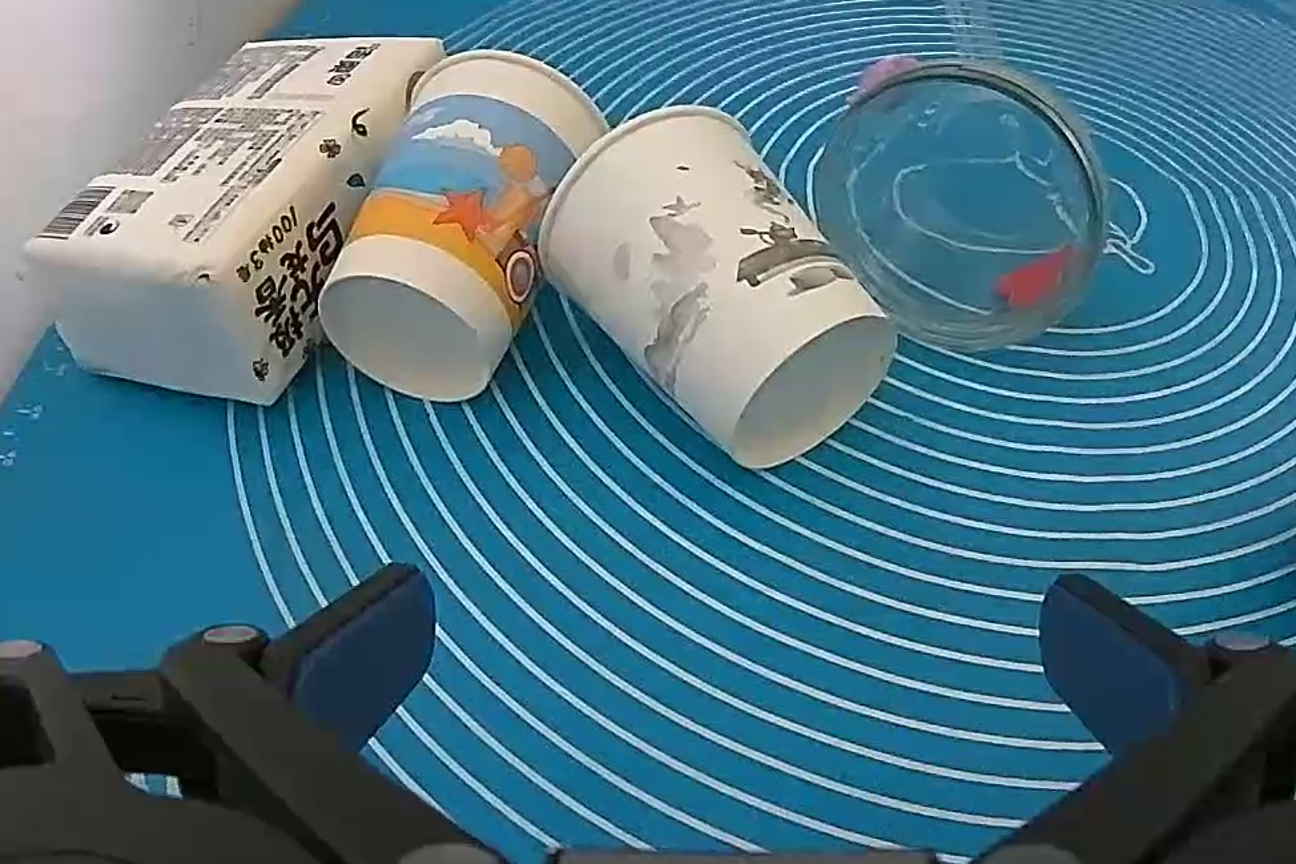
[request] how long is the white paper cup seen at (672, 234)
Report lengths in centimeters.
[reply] 9.4
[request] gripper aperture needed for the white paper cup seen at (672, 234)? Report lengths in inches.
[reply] 2.2
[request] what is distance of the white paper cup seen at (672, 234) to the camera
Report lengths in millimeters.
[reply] 234
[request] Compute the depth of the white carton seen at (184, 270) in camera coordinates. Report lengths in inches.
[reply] 8.8
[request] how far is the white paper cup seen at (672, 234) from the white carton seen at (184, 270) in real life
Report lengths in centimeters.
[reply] 12.6
